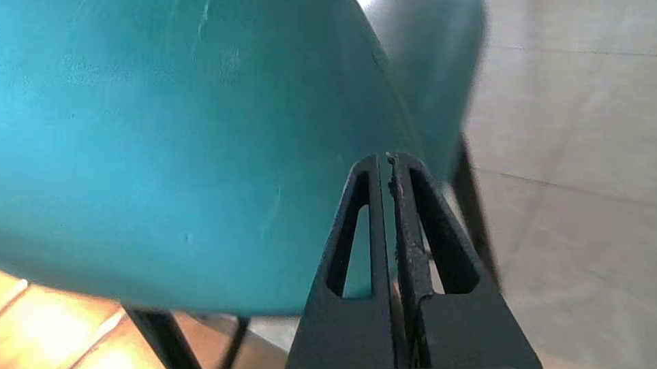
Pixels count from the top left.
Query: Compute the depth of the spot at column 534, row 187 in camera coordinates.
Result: The camera is 99.5 cm from the spot at column 534, row 187.
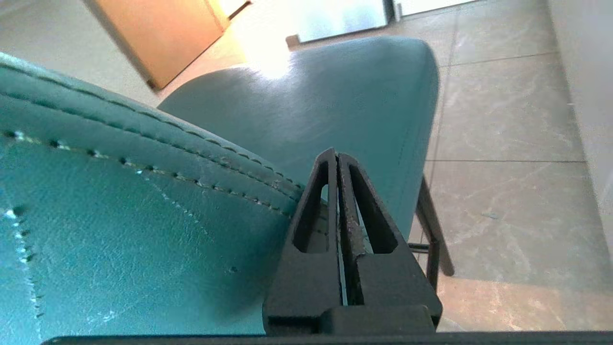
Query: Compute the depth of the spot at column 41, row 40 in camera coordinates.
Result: The camera is 93.8 cm from the spot at column 41, row 40.
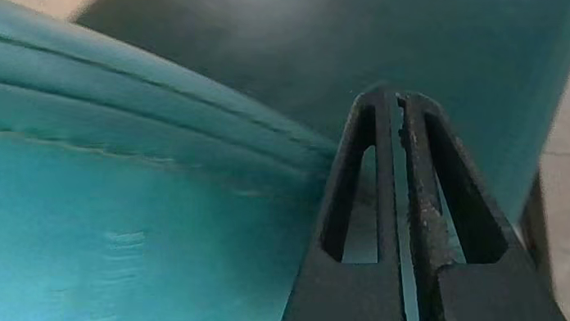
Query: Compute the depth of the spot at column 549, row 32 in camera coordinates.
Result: The camera is 28.5 cm from the spot at column 549, row 32.
